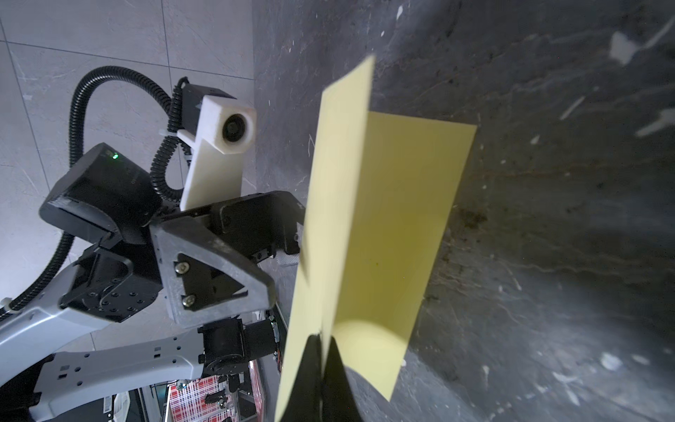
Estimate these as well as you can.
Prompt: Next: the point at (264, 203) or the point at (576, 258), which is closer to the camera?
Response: The point at (576, 258), I think.

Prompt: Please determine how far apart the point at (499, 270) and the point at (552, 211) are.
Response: 32 millimetres or so.

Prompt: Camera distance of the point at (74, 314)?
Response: 219 millimetres or so.

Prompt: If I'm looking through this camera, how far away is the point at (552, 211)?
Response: It's about 89 millimetres away.

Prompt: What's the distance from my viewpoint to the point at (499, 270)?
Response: Maybe 108 millimetres.

